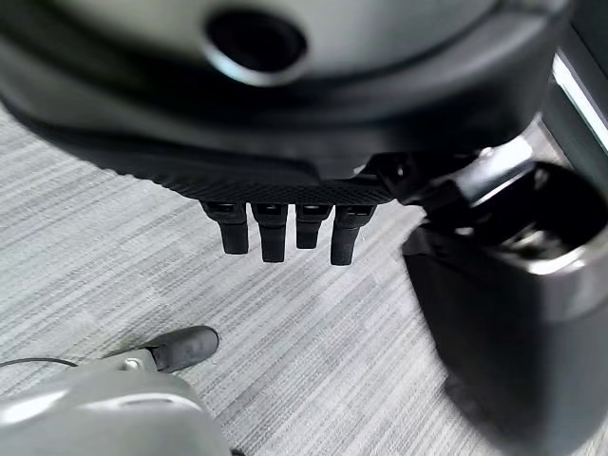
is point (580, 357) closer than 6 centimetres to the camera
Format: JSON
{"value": false}
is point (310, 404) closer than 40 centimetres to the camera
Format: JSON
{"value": false}
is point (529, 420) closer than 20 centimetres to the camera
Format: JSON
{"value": true}
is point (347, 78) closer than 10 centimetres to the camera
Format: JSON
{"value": true}
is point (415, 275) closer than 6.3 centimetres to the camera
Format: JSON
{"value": false}
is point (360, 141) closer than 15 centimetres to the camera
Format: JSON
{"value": true}
